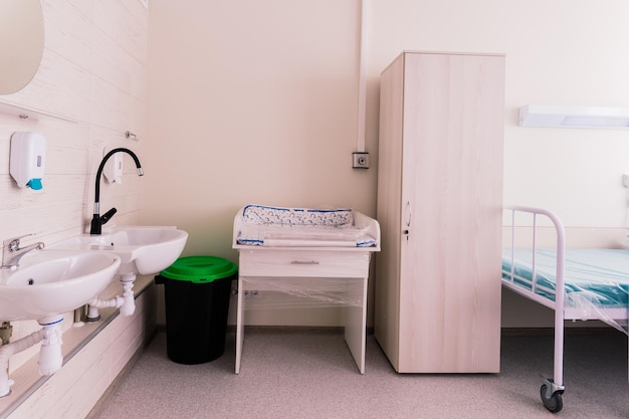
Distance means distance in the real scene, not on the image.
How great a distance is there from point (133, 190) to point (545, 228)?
269cm

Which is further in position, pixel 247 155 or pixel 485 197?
pixel 247 155

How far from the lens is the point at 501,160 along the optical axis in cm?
220

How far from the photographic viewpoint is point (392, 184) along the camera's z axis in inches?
93.2

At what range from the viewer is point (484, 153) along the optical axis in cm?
220

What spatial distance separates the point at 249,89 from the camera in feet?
8.83

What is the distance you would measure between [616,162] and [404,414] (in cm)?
232

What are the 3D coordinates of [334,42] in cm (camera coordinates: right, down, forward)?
(13, -110, 271)

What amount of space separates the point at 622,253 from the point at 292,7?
267 cm

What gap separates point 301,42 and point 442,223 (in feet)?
4.89

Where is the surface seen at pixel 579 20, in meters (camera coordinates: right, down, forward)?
(1.81, -1.29, 2.81)

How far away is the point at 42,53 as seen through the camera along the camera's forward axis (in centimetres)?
142

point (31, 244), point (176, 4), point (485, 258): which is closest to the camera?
point (31, 244)

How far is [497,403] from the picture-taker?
6.50ft

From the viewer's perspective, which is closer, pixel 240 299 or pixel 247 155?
pixel 240 299

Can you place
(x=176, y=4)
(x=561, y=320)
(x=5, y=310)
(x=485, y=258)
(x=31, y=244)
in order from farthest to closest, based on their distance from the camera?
1. (x=176, y=4)
2. (x=485, y=258)
3. (x=561, y=320)
4. (x=31, y=244)
5. (x=5, y=310)

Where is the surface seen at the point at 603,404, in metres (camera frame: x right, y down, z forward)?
(1.41, 0.95, 2.00)

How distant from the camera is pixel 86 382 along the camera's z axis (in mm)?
1712

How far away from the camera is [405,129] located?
219 centimetres

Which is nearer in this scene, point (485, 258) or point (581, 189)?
point (485, 258)

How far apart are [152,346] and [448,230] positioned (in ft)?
6.18

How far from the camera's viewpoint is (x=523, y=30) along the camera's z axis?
278 centimetres

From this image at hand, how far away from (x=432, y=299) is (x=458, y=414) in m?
0.56
